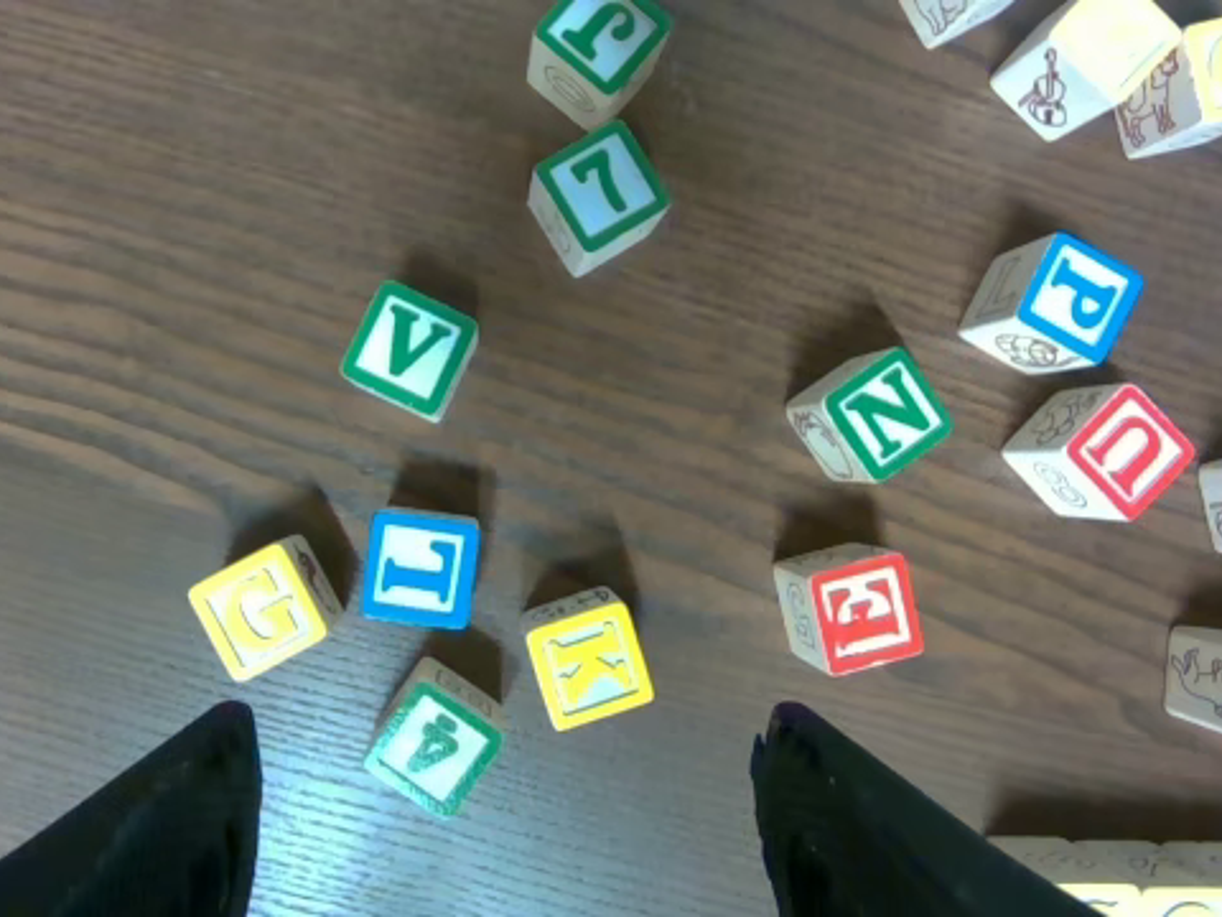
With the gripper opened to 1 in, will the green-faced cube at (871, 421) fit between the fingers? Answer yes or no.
no

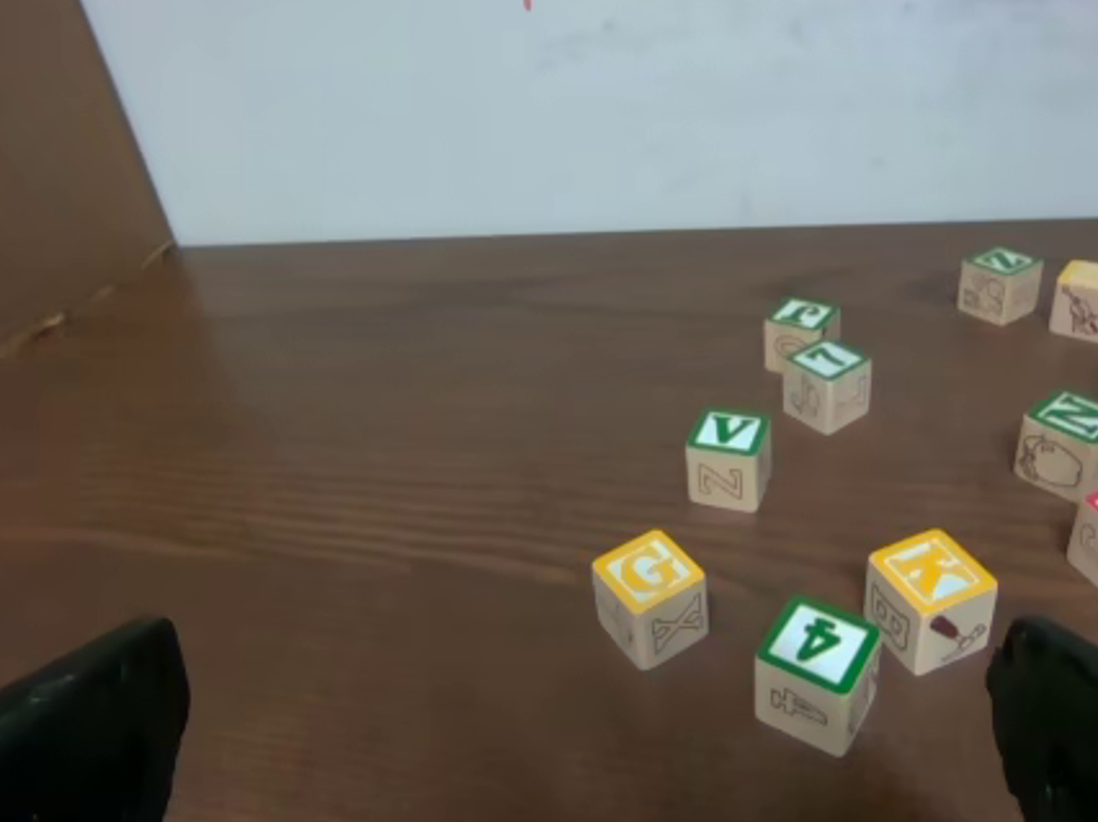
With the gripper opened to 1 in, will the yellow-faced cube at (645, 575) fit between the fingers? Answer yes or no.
no

